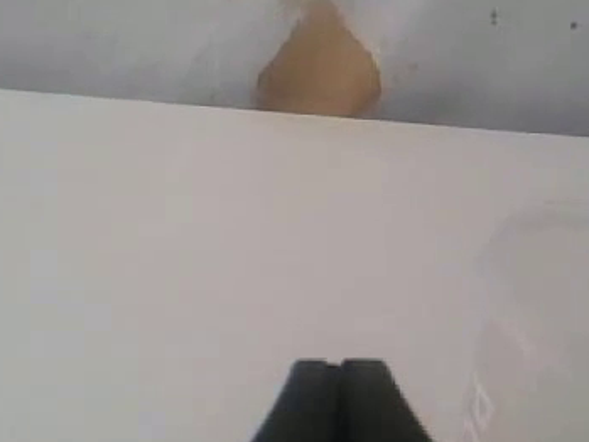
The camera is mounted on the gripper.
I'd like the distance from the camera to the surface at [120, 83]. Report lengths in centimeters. roughly 76.6 centimeters
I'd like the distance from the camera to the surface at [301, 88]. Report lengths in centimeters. roughly 76.7 centimeters
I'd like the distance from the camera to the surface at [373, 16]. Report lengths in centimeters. roughly 73.4 centimeters
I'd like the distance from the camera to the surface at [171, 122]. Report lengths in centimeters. roughly 70.4 centimeters
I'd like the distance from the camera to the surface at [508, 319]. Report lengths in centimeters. roughly 25.8 centimeters
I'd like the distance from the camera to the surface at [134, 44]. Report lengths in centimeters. roughly 74.6 centimeters
